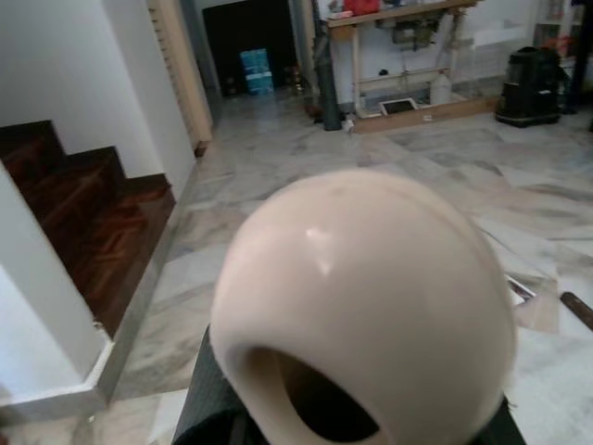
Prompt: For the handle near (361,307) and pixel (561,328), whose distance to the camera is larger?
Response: Pixel (561,328) is more distant.

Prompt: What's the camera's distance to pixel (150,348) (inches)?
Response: Depth: 44.5 inches.

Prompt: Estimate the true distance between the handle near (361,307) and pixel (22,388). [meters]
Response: approx 1.172 meters

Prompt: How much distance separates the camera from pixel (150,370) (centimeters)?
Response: I'd say 105.8 centimeters.

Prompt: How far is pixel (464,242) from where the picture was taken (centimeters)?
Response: Pixel (464,242) sits about 6.1 centimeters away.

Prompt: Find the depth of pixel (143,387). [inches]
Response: About 39.7 inches.

